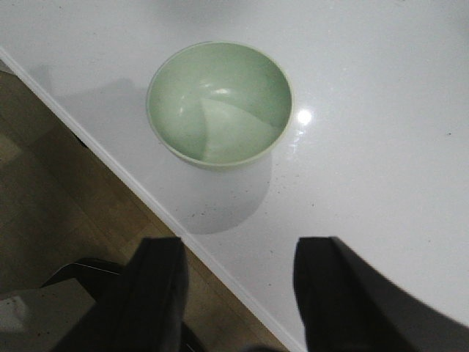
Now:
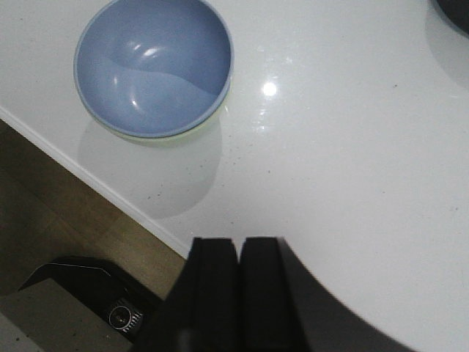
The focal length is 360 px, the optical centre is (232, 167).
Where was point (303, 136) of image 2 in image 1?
[349, 173]
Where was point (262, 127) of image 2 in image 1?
[309, 160]
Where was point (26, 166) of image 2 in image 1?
[65, 166]
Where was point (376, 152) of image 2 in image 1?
[422, 198]
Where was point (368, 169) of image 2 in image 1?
[413, 215]
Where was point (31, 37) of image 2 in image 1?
[102, 53]
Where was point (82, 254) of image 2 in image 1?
[106, 258]
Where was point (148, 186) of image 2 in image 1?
[194, 204]
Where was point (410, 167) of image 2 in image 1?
[456, 218]
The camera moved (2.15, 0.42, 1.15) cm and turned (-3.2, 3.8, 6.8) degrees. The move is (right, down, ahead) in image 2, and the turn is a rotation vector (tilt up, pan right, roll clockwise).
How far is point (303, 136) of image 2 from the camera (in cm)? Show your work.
Match in image 1: (349, 173)
Lens distortion: small
Corrected for the turn = (349, 173) rotated by (3.2, -3.8, -6.8) degrees = (322, 141)
Parallax in x = 322 - 303 = 19 px
Pixels from centre = 322 - 232 = 90 px
Depth = (focal length · move right - pixels from centre · move ahead) / parallax = (360 · 2.15 - 90 · 1.15) / 19 = (774 - 103.5) / 19 = 670.5 / 19 = 35.3 cm
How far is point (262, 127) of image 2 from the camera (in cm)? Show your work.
Match in image 1: (309, 160)
Lens distortion: small
Corrected for the turn = (309, 160) rotated by (3.2, -3.8, -6.8) degrees = (282, 132)
Parallax in x = 282 - 262 = 20 px
Pixels from centre = 282 - 232 = 50 px
Depth = (focal length · move right - pixels from centre · move ahead) / parallax = (360 · 2.15 - 50 · 1.15) / 20 = (774 - 57.5) / 20 = 716.5 / 20 = 35.8 cm
